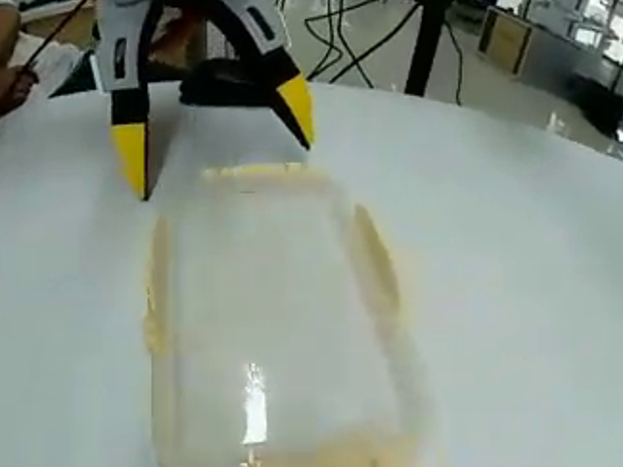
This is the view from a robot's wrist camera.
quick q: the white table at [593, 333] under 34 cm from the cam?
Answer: Yes
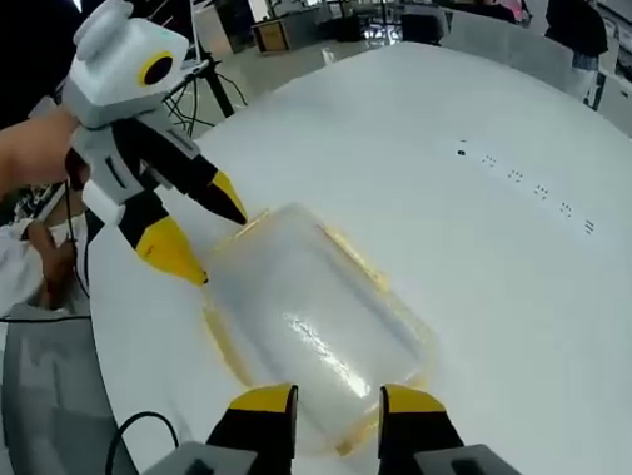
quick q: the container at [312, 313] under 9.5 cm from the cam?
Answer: No
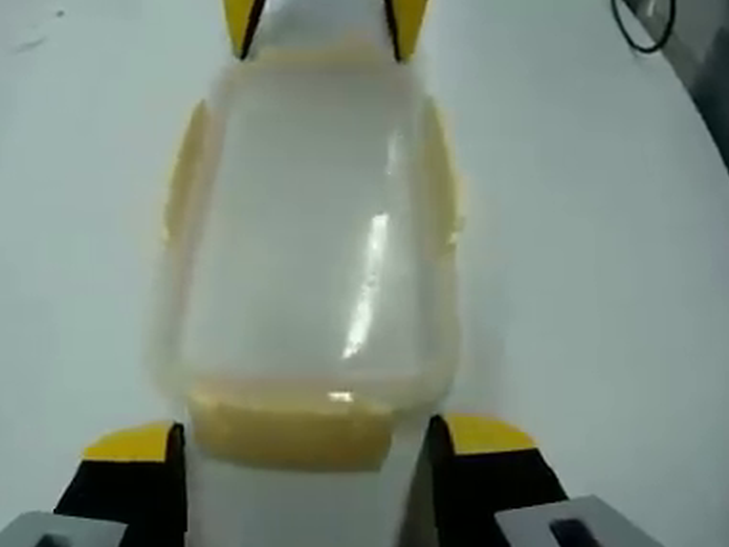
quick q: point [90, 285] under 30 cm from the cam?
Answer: Yes
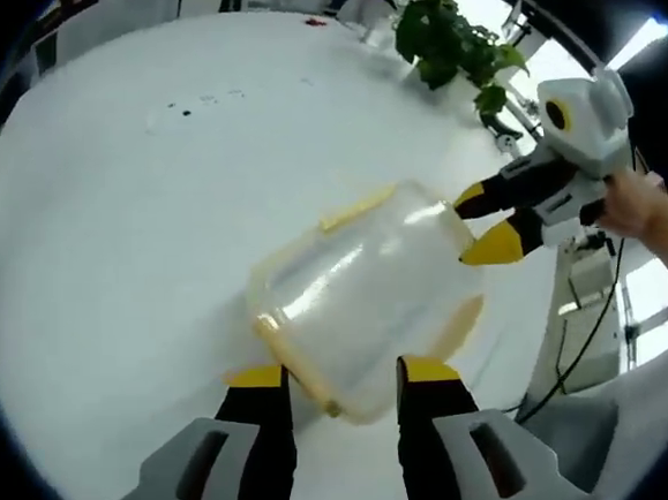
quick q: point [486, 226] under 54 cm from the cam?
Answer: Yes
